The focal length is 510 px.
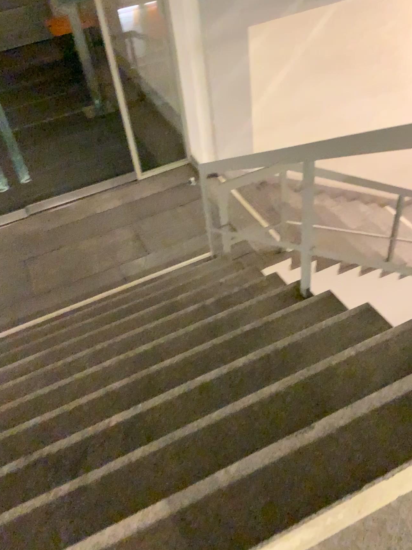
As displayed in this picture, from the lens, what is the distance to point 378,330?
86.6 inches

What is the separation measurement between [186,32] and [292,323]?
3295mm

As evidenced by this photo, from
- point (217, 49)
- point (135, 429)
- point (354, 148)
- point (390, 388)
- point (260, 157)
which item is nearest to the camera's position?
point (390, 388)

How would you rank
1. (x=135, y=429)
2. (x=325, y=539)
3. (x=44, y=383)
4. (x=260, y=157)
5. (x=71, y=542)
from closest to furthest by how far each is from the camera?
1. (x=325, y=539)
2. (x=71, y=542)
3. (x=135, y=429)
4. (x=260, y=157)
5. (x=44, y=383)

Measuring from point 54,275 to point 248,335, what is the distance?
2729 mm

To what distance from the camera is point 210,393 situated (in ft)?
6.89

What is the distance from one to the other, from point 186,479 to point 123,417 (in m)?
0.51

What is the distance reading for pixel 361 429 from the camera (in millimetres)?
1573

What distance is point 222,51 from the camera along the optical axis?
190 inches

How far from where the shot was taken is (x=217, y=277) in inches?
149

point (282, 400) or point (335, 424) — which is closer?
point (335, 424)

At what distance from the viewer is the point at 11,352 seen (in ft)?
11.5

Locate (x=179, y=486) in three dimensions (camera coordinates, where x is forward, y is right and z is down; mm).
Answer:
(1668, -86, 685)

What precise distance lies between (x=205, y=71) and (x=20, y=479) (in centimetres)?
411

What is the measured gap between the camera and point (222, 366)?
229 cm

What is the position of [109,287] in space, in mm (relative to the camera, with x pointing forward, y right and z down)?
(4388, -826, 106)

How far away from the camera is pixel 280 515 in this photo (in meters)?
1.40

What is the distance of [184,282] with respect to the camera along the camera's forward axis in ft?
12.8

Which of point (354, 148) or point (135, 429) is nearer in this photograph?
point (354, 148)

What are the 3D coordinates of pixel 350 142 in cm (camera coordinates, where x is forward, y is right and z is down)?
(190, 54, -49)

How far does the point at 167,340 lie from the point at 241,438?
112 centimetres

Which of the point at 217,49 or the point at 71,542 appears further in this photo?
the point at 217,49

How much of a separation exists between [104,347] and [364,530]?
2.05 metres
